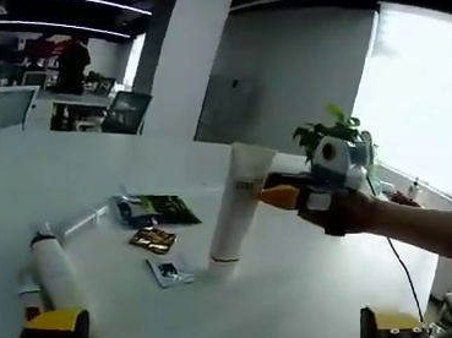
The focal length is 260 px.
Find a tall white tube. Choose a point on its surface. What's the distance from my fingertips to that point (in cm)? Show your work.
Where the fingertips would meet: at (222, 294), depth ≈ 12.4 cm
Tall white tube: at (251, 161), depth ≈ 29.7 cm
Forward = object depth - fingertip depth = 29.7 - 12.4 = 17.3 cm
Right of the fingertips ≈ 3.0 cm
Down from the fingertips ≈ -9.0 cm
Distance = sqrt(forward^2 + right^2 + down^2) = sqrt(17.3^2 + 3.0^2 + (-9.0)^2) = 19.7 cm
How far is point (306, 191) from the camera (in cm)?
31.9
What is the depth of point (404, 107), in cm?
197.0
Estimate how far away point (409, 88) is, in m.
1.895
